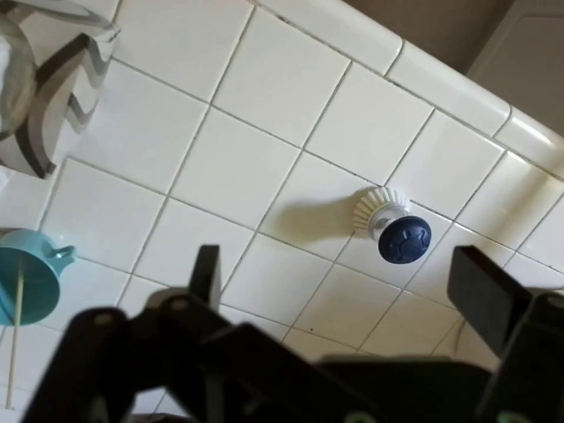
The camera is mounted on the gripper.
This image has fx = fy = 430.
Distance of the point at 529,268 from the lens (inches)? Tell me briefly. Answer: The point at 529,268 is at a depth of 23.9 inches.
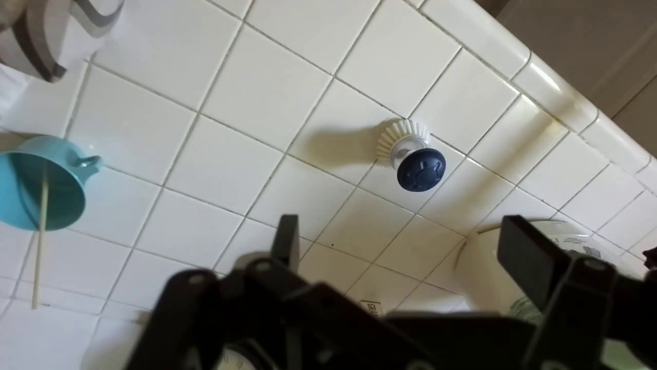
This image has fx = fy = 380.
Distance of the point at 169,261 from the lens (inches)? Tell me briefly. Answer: The point at 169,261 is at a depth of 21.1 inches.
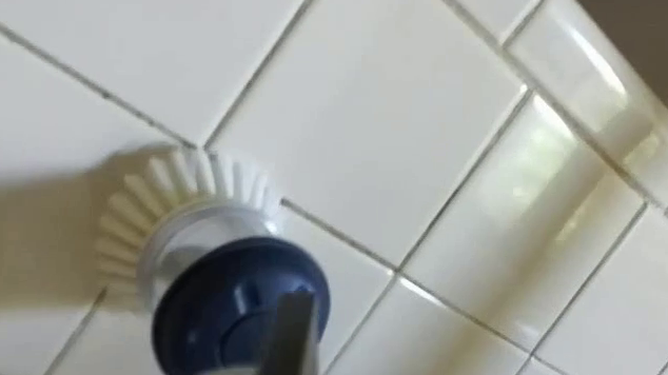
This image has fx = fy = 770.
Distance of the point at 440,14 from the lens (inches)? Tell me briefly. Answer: The point at 440,14 is at a depth of 12.3 inches.
